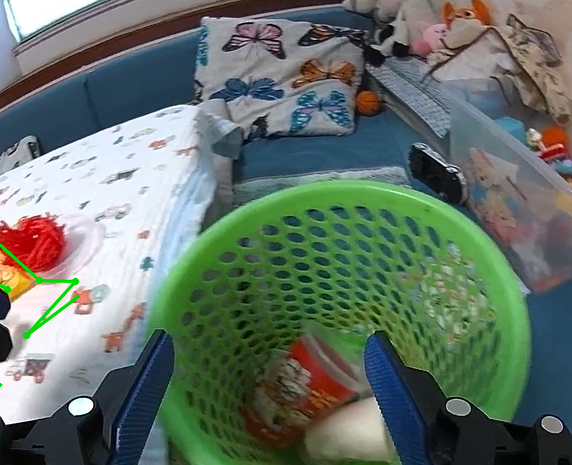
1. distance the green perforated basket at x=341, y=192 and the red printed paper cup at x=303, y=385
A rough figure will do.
Approx. 175 mm.
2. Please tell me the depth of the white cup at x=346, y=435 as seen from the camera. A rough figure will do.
Approx. 287 mm.
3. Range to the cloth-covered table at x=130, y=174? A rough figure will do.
Approx. 430 mm.
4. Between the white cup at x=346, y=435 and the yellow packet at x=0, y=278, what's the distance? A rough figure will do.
Approx. 388 mm.
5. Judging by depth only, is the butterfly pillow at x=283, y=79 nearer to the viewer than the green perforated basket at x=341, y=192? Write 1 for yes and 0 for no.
0
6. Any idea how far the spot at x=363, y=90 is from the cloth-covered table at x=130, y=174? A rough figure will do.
Approx. 959 mm.
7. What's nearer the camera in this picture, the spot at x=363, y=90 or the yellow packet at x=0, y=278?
The yellow packet at x=0, y=278.
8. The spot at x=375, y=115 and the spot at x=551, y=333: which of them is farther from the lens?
The spot at x=375, y=115.
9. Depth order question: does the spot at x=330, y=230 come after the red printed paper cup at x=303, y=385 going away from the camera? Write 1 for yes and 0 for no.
1
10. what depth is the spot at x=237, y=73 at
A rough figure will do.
Approx. 1089 mm.
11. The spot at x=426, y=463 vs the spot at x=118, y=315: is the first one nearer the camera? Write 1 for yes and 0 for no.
1
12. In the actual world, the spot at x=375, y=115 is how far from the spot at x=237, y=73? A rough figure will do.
Approx. 485 mm.
